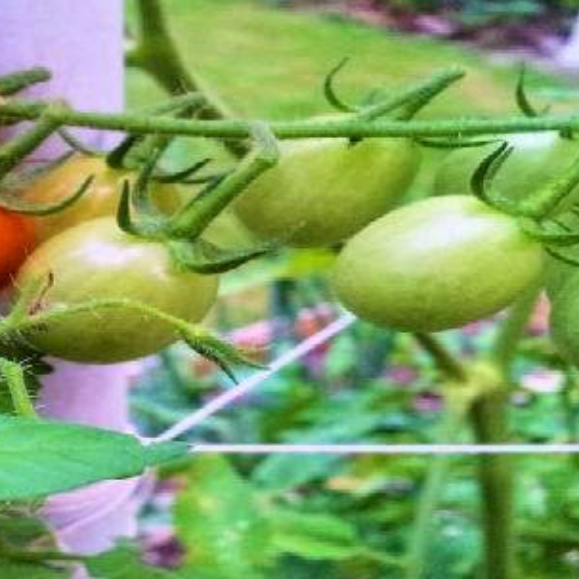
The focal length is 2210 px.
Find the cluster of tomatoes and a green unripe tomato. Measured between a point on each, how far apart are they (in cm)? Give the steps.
Cluster of tomatoes: at (144, 270), depth ~ 32.7 cm
Green unripe tomato: at (436, 264), depth ~ 31.9 cm
Gap across the image ~ 4.2 cm
Depth gap = 32.7 - 31.9 = 0.8 cm
Total distance = sqrt(gap across the image**2 + depth gap**2) = sqrt(4.2**2 + 0.8**2) = 4.3 cm
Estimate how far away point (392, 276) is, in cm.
32.4
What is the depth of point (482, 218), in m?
0.321
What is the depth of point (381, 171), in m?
0.336
